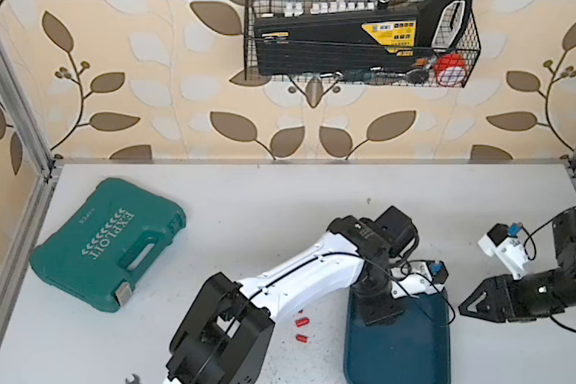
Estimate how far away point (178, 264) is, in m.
1.08
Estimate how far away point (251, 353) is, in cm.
58.5
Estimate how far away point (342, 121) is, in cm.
118.6
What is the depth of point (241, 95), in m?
1.13
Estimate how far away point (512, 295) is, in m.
0.80
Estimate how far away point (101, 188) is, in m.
1.13
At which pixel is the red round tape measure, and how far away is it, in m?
(451, 69), 0.881 m
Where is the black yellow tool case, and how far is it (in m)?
(323, 44), 0.848 m
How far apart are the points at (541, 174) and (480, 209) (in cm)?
16.0
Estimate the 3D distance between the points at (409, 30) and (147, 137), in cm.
61.4
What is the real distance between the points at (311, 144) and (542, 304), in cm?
60.8
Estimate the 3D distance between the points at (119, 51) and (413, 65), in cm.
54.1
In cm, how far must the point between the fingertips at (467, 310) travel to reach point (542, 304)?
13.3
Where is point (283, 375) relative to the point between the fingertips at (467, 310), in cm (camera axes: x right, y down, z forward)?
-29.3, 11.1, 2.7
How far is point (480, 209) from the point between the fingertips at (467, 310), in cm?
36.3
